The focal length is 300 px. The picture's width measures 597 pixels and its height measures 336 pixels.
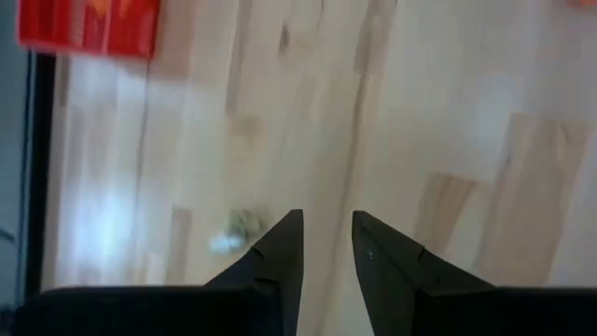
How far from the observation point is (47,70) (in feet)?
1.094

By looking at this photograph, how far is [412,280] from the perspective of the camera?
0.061 m

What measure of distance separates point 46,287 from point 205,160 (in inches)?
11.23

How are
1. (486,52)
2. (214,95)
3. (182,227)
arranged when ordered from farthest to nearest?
(182,227) → (214,95) → (486,52)

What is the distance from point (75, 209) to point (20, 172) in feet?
0.253

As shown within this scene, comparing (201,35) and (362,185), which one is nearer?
(362,185)

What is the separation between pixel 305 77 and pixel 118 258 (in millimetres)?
274

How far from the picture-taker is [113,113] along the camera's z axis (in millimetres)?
314

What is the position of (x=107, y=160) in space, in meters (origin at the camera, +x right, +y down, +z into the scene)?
(-0.206, -0.012, 0.320)

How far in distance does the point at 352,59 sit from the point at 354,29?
0.073ft

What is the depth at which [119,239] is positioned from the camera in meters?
0.321

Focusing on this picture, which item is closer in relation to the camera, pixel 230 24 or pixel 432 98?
pixel 432 98

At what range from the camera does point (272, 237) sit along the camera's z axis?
0.267ft

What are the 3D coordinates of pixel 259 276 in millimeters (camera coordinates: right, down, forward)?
(-8, 21, 61)

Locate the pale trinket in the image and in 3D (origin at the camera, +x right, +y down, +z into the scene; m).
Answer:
(235, 230), at (-0.056, 0.050, 0.257)

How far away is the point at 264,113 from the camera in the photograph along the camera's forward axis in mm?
257

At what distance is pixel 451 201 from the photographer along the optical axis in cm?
21.3

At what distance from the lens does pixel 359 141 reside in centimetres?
23.2
